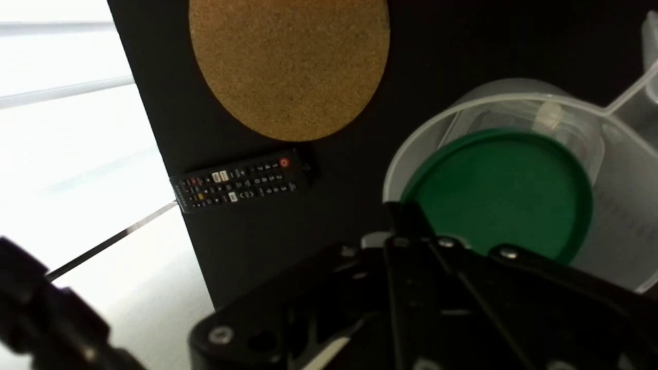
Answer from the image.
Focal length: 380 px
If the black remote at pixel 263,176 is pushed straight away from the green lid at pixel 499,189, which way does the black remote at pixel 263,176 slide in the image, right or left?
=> Left.
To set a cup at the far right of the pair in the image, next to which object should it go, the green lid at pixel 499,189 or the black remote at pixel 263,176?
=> The green lid.
